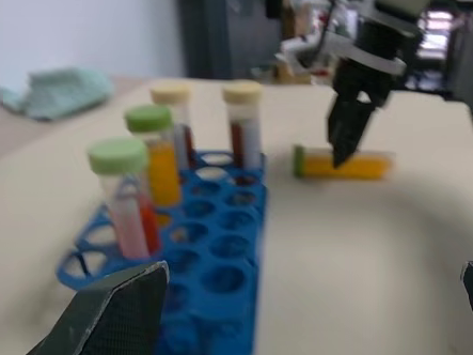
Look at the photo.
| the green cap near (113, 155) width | 3 cm |
